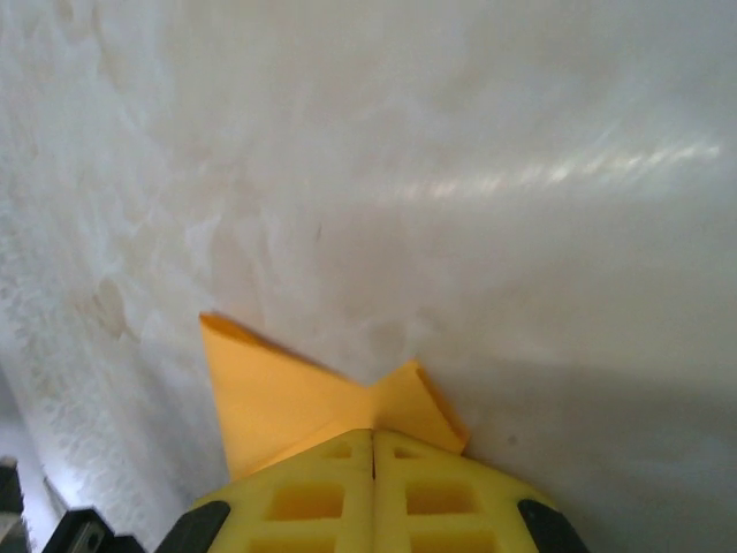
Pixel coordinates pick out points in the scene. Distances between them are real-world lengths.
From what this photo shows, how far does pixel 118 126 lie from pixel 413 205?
106 millimetres

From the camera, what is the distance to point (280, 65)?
8.0cm

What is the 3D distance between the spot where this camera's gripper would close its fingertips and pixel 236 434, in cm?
5.8

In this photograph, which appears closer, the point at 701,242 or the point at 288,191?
the point at 701,242

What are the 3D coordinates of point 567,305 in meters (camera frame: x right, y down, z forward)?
(0.026, 0.003, 0.059)

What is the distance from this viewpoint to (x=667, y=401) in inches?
2.13

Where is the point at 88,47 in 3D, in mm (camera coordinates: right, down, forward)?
(-80, -67, 128)

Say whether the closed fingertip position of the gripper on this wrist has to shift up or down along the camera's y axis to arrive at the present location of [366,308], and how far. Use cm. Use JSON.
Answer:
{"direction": "up", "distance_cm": 3.0}

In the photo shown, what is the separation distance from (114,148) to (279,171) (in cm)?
7.9

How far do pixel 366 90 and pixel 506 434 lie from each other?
0.058 meters

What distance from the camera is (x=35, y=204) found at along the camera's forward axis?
22.0cm

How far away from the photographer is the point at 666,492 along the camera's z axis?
0.188 ft

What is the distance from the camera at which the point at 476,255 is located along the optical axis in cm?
6.5

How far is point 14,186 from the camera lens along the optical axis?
0.777 ft

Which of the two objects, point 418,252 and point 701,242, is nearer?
point 701,242

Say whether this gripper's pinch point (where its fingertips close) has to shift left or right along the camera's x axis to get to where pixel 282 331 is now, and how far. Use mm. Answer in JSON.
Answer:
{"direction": "left", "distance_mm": 21}

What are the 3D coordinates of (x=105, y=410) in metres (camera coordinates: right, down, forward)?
(-0.149, 0.073, 0.254)

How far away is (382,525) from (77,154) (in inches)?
6.53

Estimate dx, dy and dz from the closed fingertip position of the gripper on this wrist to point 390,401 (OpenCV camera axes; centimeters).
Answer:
(0.4, -1.2, -0.7)

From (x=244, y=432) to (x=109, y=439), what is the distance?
0.191 metres

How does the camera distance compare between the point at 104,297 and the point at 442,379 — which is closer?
the point at 442,379

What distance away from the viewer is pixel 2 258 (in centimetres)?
32.7

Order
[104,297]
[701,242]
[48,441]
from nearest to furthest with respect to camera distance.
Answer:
[701,242] < [104,297] < [48,441]

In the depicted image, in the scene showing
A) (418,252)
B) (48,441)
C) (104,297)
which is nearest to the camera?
(418,252)

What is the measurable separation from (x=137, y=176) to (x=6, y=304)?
352mm

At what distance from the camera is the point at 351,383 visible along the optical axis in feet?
0.307

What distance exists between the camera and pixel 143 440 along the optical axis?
0.218m
